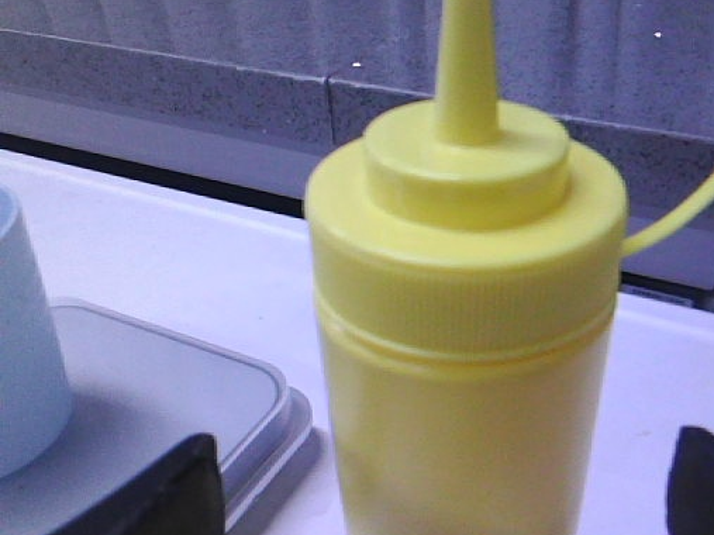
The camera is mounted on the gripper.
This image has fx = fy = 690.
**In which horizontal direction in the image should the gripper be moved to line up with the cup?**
left

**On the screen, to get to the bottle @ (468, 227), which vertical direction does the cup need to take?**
up

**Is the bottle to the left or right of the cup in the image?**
right

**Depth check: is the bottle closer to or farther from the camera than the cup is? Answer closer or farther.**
closer

